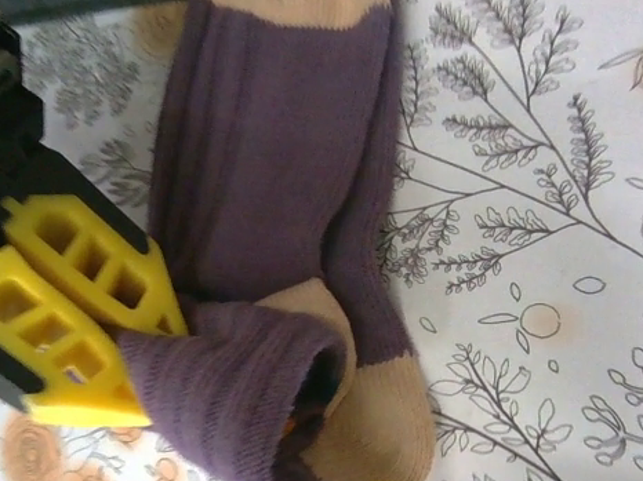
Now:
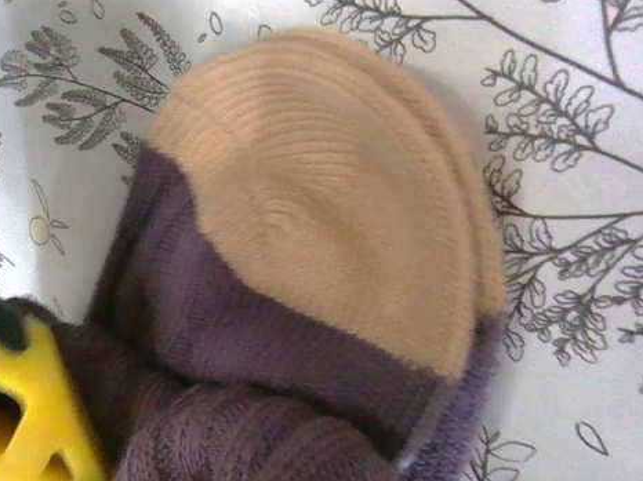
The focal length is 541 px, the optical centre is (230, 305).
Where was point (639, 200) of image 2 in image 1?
[427, 199]
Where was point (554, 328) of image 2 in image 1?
[399, 268]
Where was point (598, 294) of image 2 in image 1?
[416, 246]
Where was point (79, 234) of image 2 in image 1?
hidden
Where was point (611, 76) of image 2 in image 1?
[408, 145]
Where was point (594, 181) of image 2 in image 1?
[407, 192]
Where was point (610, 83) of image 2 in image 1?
[408, 148]
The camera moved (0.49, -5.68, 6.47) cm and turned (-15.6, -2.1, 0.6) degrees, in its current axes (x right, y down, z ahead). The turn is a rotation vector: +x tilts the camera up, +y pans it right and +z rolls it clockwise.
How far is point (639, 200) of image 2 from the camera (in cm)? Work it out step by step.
Match in image 1: (427, 199)
Lens distortion: too large to triangulate
Depth by eye ≈ 7.4 cm
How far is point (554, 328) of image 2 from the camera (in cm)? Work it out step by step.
Match in image 1: (399, 268)
Lens distortion: small
Corrected for the turn = (399, 268) rotated by (15.6, 2.1, -0.6) degrees = (431, 110)
Disparity in y = 110 − 328 = -218 px
Pixels from centre = 110 − 305 = -195 px
Depth = (focal length × move down − pixels from centre × move ahead) ÷ disparity = (541 × (-5.68) − (-195) × 6.47) ÷ (-218) = (-3072.88 − (-1261.65)) ÷ (-218) = -1811.23 ÷ (-218) = 8.3 cm
